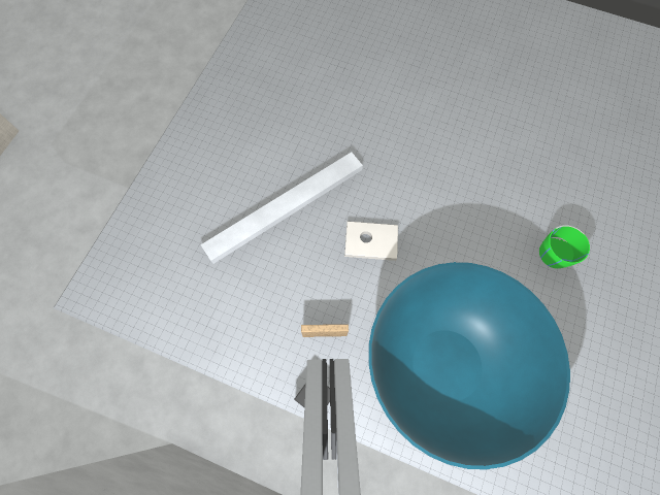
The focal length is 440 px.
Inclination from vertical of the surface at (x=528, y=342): 28 degrees
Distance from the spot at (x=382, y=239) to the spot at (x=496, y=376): 20 centimeters
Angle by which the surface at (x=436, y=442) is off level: 63 degrees
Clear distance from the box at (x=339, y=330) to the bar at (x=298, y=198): 13 centimeters
